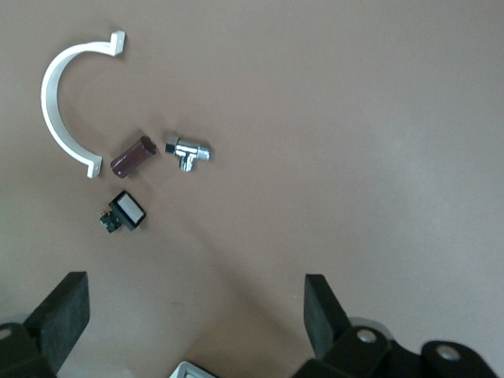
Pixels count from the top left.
What do the fingertips have to move, sideways, up/down and forward/back, to reach the white curved clamp? Reply in plain English. -> Move the gripper 11.7 cm left, 16.7 cm up and 29.2 cm forward.
How far forward must the end effector still travel before its fingertips draw level with the metal fitting at [190, 151]? Reply in plain English. -> That'd be 31.3 cm.
You're looking through the wrist camera. How would you move to aim straight at the metal fitting at [190, 151]? Reply in plain English. -> It needs 2.8 cm left and 4.0 cm up.
